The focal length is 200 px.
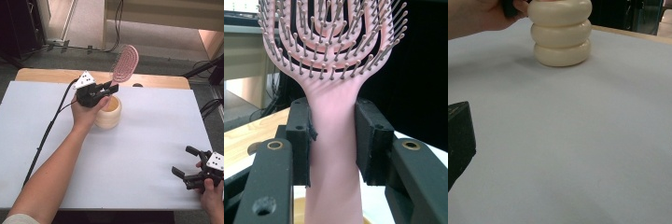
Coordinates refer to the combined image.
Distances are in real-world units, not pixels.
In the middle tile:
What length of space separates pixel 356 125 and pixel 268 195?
0.057m

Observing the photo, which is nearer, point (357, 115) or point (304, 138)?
point (304, 138)

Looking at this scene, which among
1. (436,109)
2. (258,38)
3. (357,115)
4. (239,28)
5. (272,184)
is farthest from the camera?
(258,38)

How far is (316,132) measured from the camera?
9.4 centimetres

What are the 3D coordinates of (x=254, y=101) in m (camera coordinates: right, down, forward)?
(-0.771, -0.101, 1.829)

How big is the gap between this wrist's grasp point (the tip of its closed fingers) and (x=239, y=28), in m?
1.443

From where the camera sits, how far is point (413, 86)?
61.7cm

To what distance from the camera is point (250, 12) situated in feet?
5.818

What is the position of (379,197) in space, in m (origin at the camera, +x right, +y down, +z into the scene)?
(0.058, 0.117, 0.286)

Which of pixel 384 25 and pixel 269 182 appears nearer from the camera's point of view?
pixel 269 182

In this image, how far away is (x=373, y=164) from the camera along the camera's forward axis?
0.083 m

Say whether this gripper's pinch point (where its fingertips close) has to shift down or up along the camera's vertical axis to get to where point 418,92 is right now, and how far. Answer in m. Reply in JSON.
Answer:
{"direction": "up", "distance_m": 0.057}

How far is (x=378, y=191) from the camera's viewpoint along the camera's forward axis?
0.967ft

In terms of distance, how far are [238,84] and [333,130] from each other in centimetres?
207.1

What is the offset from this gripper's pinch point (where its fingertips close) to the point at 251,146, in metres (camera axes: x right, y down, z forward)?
(-0.145, 0.058, 0.230)

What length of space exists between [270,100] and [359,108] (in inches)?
72.42

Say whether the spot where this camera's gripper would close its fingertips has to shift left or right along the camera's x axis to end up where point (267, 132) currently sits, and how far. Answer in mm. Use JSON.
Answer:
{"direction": "left", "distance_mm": 133}

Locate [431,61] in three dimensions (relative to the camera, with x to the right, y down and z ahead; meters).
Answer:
(0.252, -0.133, 0.574)

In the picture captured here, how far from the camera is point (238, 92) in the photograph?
1953 mm

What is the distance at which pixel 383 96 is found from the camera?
68.5cm

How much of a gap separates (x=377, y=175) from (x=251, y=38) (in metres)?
1.611

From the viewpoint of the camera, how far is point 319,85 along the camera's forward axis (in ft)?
0.302

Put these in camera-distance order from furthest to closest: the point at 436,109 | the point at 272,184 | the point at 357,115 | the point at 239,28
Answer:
the point at 239,28
the point at 436,109
the point at 357,115
the point at 272,184

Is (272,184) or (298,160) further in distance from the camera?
(298,160)

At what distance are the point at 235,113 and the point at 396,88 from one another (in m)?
1.471

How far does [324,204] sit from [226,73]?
1533 millimetres

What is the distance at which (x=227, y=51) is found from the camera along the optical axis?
4.347 ft
